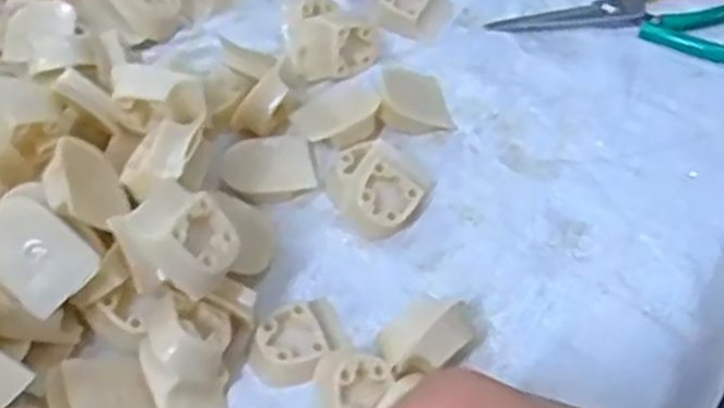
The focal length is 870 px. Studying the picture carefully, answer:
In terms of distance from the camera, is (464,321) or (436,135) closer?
(464,321)

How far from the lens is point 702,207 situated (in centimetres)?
45.6

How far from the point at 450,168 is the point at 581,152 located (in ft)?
0.236

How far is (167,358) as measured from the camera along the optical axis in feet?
1.185

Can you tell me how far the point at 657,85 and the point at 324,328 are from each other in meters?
0.242

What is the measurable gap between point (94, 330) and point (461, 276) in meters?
0.179

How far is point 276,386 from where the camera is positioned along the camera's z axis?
39.5 centimetres

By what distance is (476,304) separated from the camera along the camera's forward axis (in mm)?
418

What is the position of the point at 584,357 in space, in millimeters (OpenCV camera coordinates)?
(103, 71, 404)

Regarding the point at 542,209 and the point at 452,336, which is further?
the point at 542,209

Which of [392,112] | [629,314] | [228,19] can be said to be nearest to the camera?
[629,314]

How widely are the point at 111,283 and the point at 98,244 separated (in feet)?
0.063

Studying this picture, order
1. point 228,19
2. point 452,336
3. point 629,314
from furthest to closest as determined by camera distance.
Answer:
point 228,19
point 629,314
point 452,336

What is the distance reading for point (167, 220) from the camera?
0.344 metres

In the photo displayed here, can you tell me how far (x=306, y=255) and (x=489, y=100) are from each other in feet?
0.465

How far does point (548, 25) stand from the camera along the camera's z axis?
52.9 cm

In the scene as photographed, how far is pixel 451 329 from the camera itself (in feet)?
1.244

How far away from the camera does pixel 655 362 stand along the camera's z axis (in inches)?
15.75

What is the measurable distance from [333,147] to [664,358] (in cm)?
19.5

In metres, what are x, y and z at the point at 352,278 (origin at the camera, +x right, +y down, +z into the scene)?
(-0.005, 0.037, 0.432)

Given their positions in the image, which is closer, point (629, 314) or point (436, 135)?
point (629, 314)

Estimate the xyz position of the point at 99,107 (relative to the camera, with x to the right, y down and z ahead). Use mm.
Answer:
(-121, -44, 398)

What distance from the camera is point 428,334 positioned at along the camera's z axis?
0.374m
